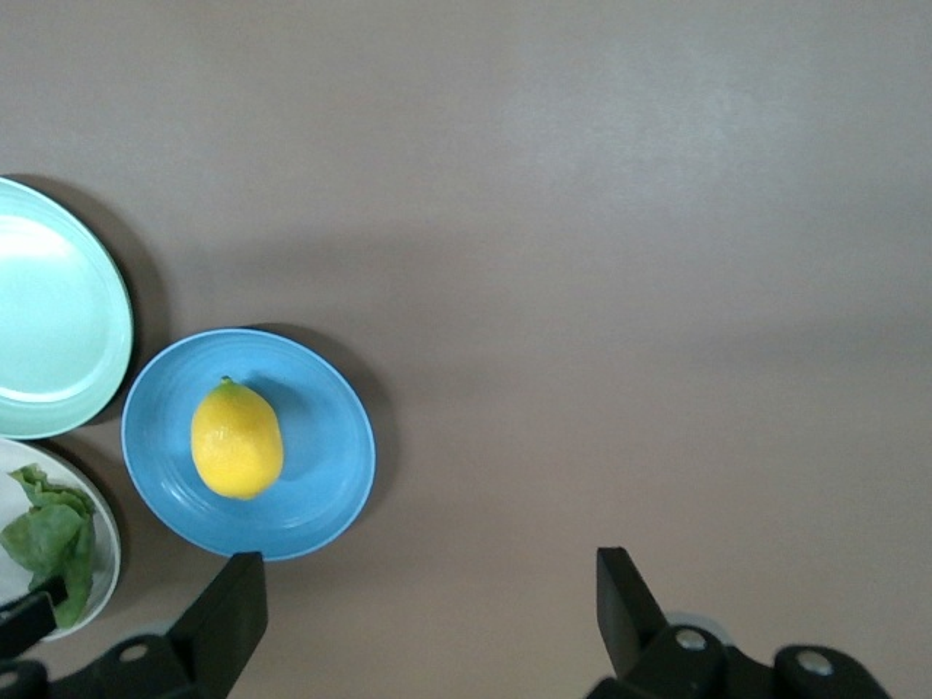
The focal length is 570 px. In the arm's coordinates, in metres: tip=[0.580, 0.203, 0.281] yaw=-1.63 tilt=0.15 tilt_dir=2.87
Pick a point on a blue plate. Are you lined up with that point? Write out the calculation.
Blue plate: at (318, 495)
Where the gripper would land: (462, 334)
Error right in the image ≈ -0.120 m
Error up in the image ≈ -0.131 m
Image right, in the arm's axes = (cos(yaw), sin(yaw)) = (cos(-1.63), sin(-1.63)) = (-0.059, -0.998)
Image up, in the arm's axes = (-sin(yaw), cos(yaw)) = (0.998, -0.059)
Move = error right × image right + error up × image up = -0.120 × (-0.059, -0.998) + (-0.131) × (0.998, -0.059) = (-0.124, 0.127) m
New position = tip + move = (0.580, 0.203) + (-0.124, 0.127) = (0.456, 0.330) m
Length of the move = √((-0.124)² + 0.127²) = 0.177 m
Lined up (within 0.02 m)? 0.177 ≥ 0.02, so no
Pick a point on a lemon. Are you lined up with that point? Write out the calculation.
Lemon: at (238, 450)
Where the gripper would land: (462, 334)
Error right in the image ≈ -0.157 m
Error up in the image ≈ -0.066 m
Image right, in the arm's axes = (cos(yaw), sin(yaw)) = (cos(-1.63), sin(-1.63)) = (-0.059, -0.998)
Image up, in the arm's axes = (-sin(yaw), cos(yaw)) = (0.998, -0.059)
Move = error right × image right + error up × image up = -0.157 × (-0.059, -0.998) + (-0.066) × (0.998, -0.059) = (-0.057, 0.161) m
New position = tip + move = (0.580, 0.203) + (-0.057, 0.161) = (0.523, 0.364) m
Length of the move = √((-0.057)² + 0.161²) = 0.171 m
Lined up (within 0.02 m)? 0.171 ≥ 0.02, so no
